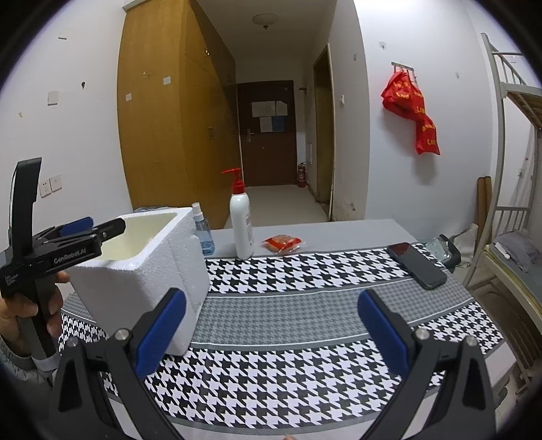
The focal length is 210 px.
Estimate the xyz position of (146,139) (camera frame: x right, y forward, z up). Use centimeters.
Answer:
(-94.0, 124.2, 68.3)

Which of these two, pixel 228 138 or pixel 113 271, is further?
pixel 228 138

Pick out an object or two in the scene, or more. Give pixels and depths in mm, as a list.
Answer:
- houndstooth cloth (305, 379): 210 mm
- table (339, 230): 562 mm

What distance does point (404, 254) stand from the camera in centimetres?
41.3

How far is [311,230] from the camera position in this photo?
0.571m

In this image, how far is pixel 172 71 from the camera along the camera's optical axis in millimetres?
1025

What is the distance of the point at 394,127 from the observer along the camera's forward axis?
3.615 feet

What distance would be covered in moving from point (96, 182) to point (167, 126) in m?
0.655

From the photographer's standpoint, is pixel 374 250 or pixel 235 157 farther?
pixel 235 157

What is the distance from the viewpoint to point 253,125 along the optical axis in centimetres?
348.2

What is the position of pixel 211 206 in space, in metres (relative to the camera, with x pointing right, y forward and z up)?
(-0.586, 1.979, 0.232)

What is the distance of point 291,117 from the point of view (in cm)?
341.1

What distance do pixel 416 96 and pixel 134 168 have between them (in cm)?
212.4

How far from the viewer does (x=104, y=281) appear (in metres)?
0.173

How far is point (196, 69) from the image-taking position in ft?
4.367

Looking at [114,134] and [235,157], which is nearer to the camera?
[114,134]

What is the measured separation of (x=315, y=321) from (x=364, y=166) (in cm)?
131.9

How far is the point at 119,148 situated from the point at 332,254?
1.718 meters
